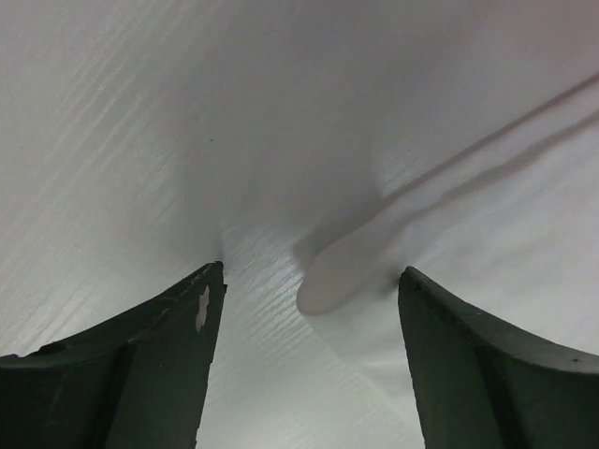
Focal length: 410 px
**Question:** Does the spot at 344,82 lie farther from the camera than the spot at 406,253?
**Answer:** No

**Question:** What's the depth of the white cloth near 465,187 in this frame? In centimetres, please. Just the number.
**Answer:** 14.4

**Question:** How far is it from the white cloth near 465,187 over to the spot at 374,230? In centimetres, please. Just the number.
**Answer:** 3.6

